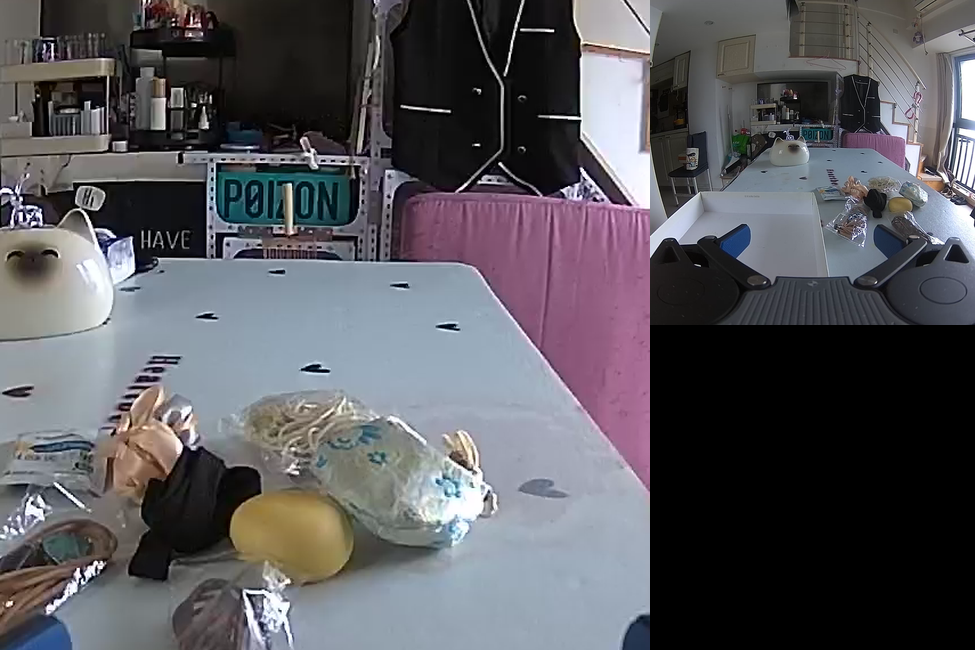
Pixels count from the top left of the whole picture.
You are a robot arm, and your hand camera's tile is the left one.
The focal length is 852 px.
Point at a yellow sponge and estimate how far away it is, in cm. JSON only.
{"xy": [292, 534], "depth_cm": 39.5}
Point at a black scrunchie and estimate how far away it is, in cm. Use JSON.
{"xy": [190, 505], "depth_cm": 41.8}
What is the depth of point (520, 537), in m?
0.45
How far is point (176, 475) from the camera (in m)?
0.43
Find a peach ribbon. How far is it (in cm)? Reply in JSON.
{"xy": [136, 445], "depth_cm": 47.6}
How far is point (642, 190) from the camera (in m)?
2.08
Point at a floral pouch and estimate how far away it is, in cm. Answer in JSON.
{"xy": [400, 483], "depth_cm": 41.3}
